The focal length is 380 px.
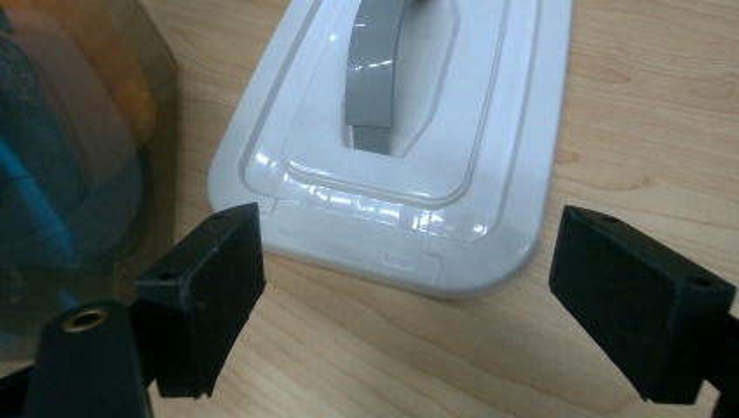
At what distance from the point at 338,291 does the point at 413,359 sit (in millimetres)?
45

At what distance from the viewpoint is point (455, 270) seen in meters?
0.163

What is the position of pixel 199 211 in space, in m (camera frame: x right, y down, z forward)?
(-0.091, 0.002, 0.204)

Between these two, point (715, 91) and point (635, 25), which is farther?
point (635, 25)

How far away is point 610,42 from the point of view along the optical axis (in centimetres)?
21.6

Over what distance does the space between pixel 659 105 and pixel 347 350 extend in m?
0.201

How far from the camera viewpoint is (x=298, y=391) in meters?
0.163

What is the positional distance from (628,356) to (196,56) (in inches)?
10.90

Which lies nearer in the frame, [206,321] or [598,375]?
[206,321]

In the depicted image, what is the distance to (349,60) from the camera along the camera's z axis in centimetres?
18.1

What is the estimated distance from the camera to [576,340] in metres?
0.158

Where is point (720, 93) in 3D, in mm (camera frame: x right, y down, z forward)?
(181, -60, 194)

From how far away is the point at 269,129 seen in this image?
0.210m

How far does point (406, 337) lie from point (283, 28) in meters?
0.201

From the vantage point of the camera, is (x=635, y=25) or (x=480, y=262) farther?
(x=635, y=25)

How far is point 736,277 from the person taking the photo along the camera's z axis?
160 mm

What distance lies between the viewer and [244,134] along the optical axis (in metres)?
0.207

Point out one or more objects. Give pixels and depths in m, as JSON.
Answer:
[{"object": "grey handle", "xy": [379, 80], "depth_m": 0.178}, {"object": "lid", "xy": [410, 175], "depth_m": 0.187}]
